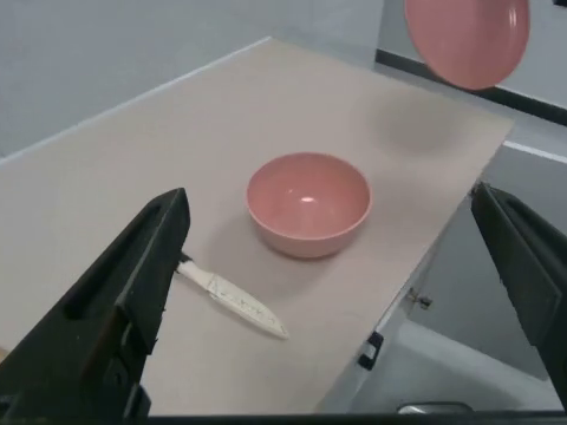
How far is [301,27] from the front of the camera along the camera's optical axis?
105.3cm

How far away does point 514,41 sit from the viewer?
40.6 centimetres

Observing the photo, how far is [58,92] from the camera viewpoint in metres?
0.624

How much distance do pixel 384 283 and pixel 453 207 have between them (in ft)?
0.588

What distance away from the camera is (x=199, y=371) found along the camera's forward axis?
364 mm

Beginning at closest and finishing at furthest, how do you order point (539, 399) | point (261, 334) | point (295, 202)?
point (261, 334), point (295, 202), point (539, 399)

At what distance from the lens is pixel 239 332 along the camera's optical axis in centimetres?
39.3

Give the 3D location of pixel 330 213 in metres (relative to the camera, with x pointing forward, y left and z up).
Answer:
(0.493, -0.059, -0.001)

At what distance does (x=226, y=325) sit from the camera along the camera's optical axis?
15.72 inches

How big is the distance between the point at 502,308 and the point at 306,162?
0.714 m

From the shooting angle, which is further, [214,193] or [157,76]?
[157,76]

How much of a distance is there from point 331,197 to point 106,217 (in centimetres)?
29.8

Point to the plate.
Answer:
(466, 43)

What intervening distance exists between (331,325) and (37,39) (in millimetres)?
569

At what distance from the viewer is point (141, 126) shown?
0.696m

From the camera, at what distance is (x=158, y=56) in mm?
739

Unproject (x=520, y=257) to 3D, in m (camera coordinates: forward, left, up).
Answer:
(0.096, -0.061, -0.012)

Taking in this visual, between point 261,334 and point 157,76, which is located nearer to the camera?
point 261,334
